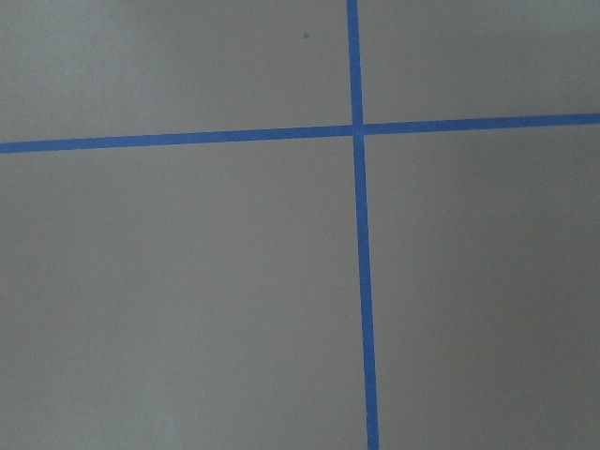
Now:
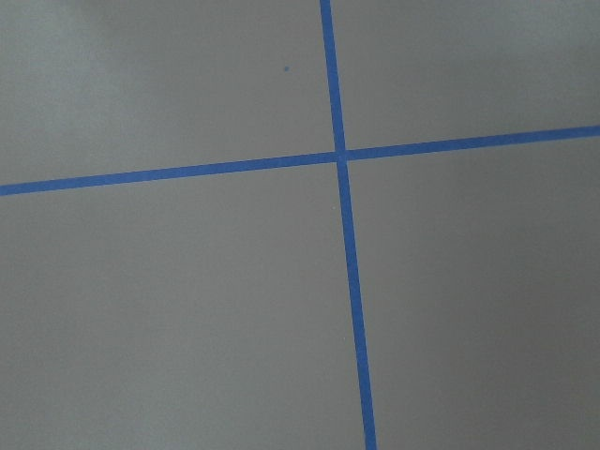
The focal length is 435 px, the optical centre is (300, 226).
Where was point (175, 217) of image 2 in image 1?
[184, 185]
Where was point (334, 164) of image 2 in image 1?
[350, 138]
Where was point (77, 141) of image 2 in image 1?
[85, 100]
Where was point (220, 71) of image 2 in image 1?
[237, 35]
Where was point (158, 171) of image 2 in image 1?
[169, 135]
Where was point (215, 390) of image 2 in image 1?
[217, 361]
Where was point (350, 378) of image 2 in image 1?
[354, 356]
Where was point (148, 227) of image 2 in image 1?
[156, 193]
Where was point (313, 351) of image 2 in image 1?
[319, 327]
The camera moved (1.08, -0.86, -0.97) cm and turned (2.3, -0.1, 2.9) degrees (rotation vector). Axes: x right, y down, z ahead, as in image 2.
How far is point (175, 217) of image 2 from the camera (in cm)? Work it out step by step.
In image 1: (184, 185)
Lens distortion: small
Corrected for the turn = (184, 185) rotated by (-2.3, 0.1, -2.9) degrees = (184, 208)
Parallax in x = 184 - 175 = 9 px, too small to triangulate
Depth: about 40.9 cm
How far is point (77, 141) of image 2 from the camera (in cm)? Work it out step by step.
In image 1: (85, 100)
Lens distortion: small
Corrected for the turn = (85, 100) rotated by (-2.3, 0.1, -2.9) degrees = (83, 130)
Parallax in y = 130 - 141 = -11 px
Pixels from centre = 130 - 226 = -96 px
Depth = (focal length * move down - pixels from centre * move ahead) / parallax = (435 * (-0.86) - (-96) * (-0.97)) / (-11) = (-374.1 - 93.12) / (-11) = -467.22 / (-11) = 42.5 cm
